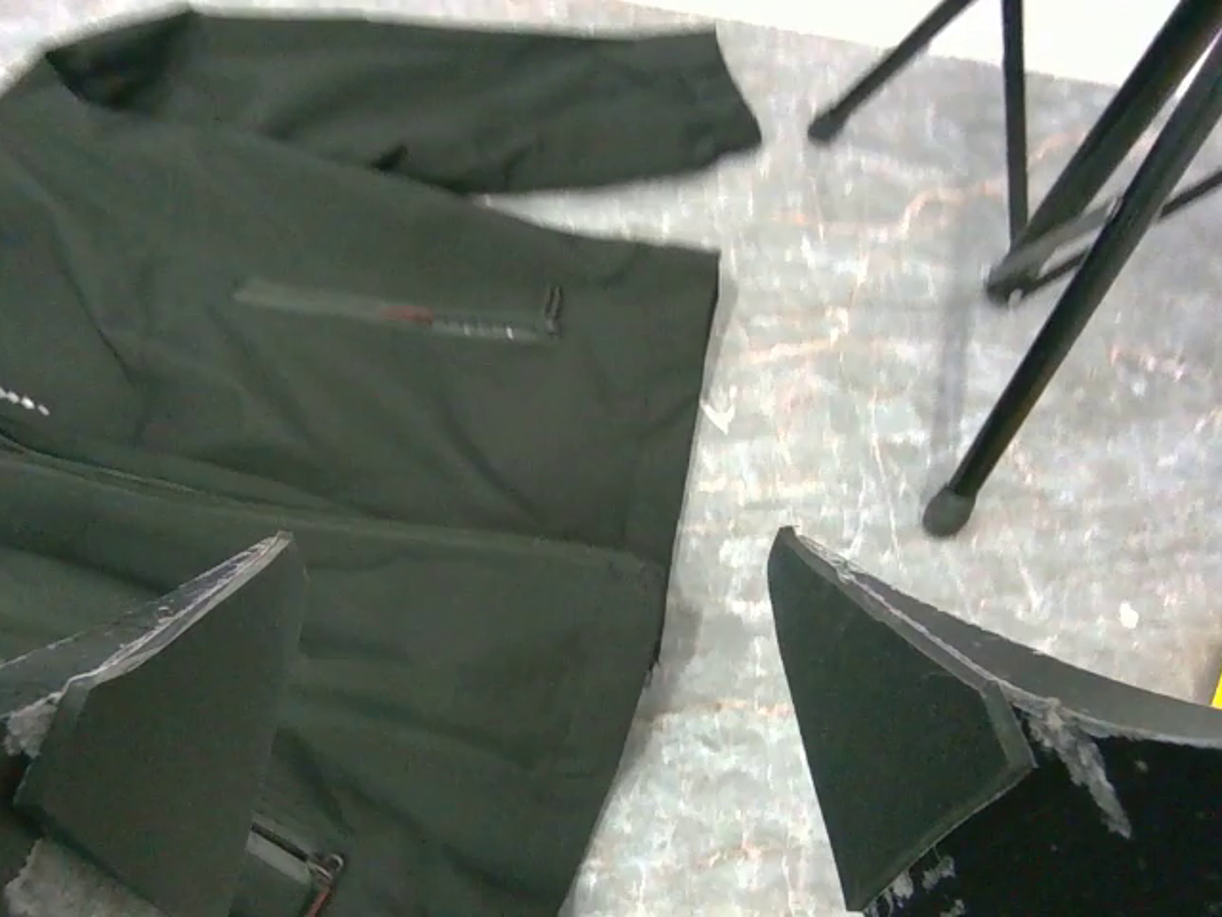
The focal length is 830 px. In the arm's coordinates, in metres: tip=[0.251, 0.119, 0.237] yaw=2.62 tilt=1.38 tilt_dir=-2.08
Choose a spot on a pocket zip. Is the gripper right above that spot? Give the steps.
Pocket zip: pixel (325, 304)
Going straight down, the gripper lands at: (559, 749)
Offset right in the picture ≈ -0.126 m
Offset up in the picture ≈ 0.232 m
Picture right, in the arm's axes = (cos(yaw), sin(yaw)) = (cos(2.62), sin(2.62)) = (-0.867, 0.498)
Picture up, in the arm's axes = (-sin(yaw), cos(yaw)) = (-0.498, -0.867)
Move = offset right × picture right + offset up × picture up = -0.126 × (-0.867, 0.498) + 0.232 × (-0.498, -0.867) = (-0.006, -0.264) m
Target = tip + move = (0.251, 0.119) + (-0.006, -0.264) = (0.245, -0.145) m
Distance to move = √((-0.006)² + (-0.264)²) = 0.264 m
Lined up (within 0.02 m)? 0.264 ≥ 0.02, so no
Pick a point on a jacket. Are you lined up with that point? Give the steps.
Jacket: pixel (151, 325)
Going straight down, the gripper lands at: (559, 749)
Offset right in the picture ≈ -0.215 m
Offset up in the picture ≈ 0.213 m
Picture right, in the arm's axes = (cos(yaw), sin(yaw)) = (cos(2.62), sin(2.62)) = (-0.867, 0.498)
Picture up, in the arm's axes = (-sin(yaw), cos(yaw)) = (-0.498, -0.867)
Move = offset right × picture right + offset up × picture up = -0.215 × (-0.867, 0.498) + 0.213 × (-0.498, -0.867) = (0.080, -0.292) m
Target = tip + move = (0.251, 0.119) + (0.080, -0.292) = (0.331, -0.173) m
Distance to move = √(0.080² + (-0.292)²) = 0.303 m
Lined up (within 0.02 m)? 0.303 ≥ 0.02, so no
